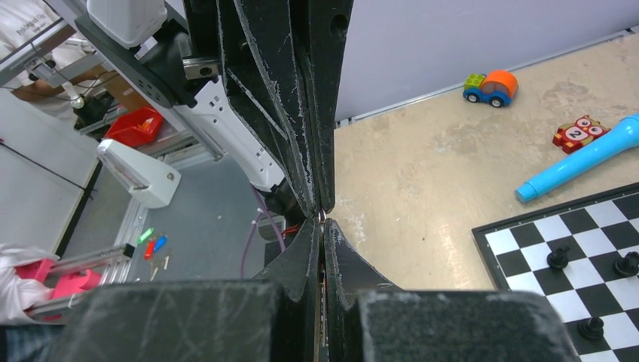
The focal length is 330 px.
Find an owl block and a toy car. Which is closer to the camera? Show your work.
Owl block: at (579, 132), depth ≈ 54.4 cm
Toy car: at (491, 88), depth ≈ 64.5 cm
Compare the depths: 54.4 < 64.5
Closer to the camera: owl block
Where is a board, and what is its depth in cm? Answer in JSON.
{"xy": [591, 224], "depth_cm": 45.8}
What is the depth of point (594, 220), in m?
0.459
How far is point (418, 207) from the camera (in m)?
0.598
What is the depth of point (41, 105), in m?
1.441
